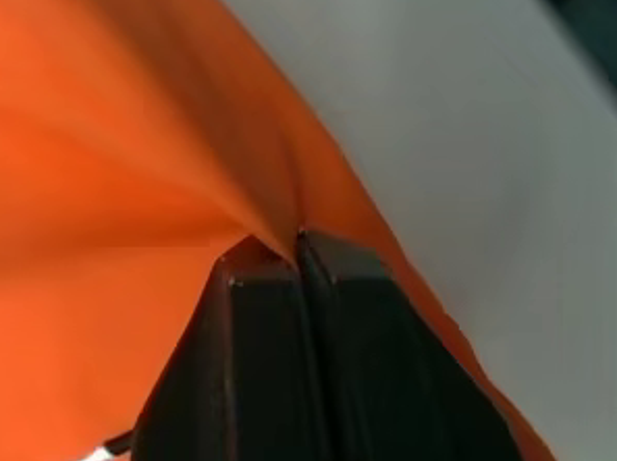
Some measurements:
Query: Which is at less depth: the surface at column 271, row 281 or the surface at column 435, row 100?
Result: surface at column 271, row 281
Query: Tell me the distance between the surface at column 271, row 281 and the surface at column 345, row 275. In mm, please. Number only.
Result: 7
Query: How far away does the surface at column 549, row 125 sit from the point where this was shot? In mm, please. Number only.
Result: 175
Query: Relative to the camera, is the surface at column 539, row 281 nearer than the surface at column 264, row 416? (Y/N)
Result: N
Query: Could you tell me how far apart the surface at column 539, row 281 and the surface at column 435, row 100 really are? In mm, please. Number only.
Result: 44
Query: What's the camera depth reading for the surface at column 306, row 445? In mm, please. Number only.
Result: 63
